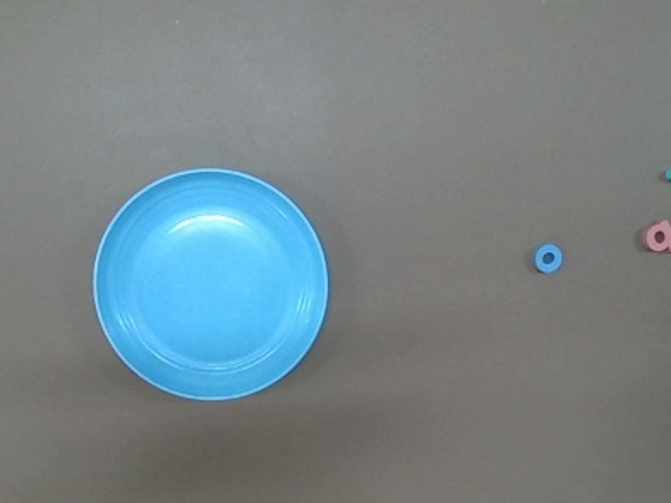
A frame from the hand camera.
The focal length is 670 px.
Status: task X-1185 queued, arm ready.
Find the depth of pixel (x=247, y=385). Report lengths in mm.
Answer: 565 mm.
is pixel (x=532, y=428) further away than 300 mm from cam
Return a boolean.
Answer: True
If I'm looking through this camera, how far away is pixel (x=199, y=318)? Report lengths in mm.
Answer: 567 mm.
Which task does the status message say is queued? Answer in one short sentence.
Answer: The queued task is X-1185.
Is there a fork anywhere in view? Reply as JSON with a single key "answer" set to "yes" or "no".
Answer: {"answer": "no"}
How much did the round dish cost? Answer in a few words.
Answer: Can't tell from the photo.
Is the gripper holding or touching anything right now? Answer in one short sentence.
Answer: No gripper is visible in the photo, and nothing is seen being held or touched.
